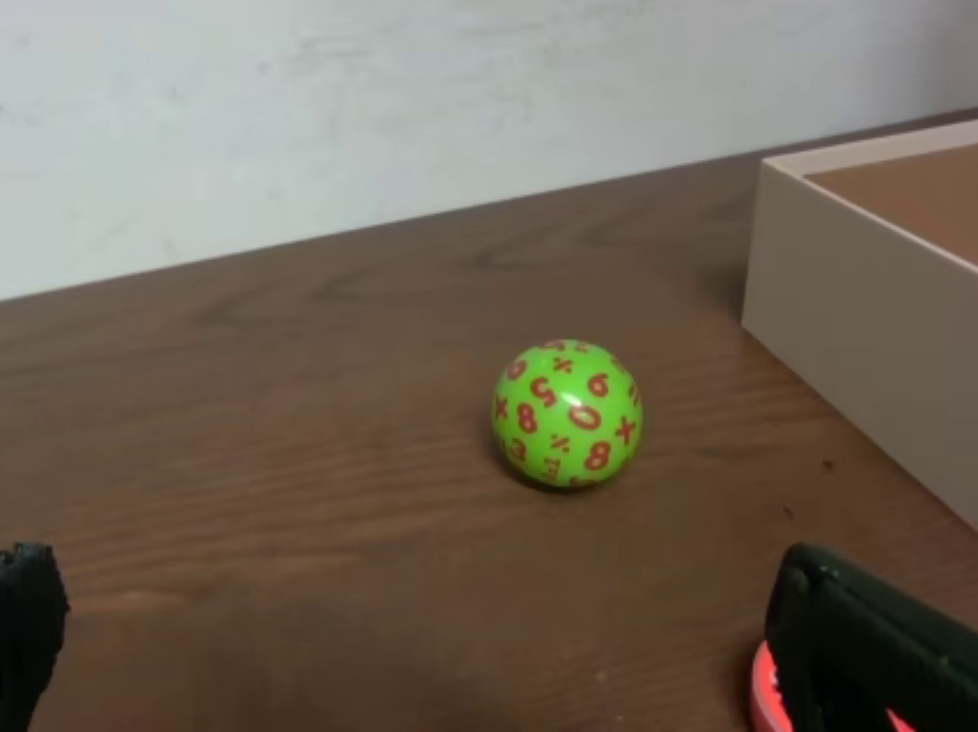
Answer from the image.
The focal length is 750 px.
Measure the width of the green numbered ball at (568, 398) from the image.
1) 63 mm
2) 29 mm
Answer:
1
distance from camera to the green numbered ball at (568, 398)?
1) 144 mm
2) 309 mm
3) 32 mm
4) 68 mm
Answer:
2
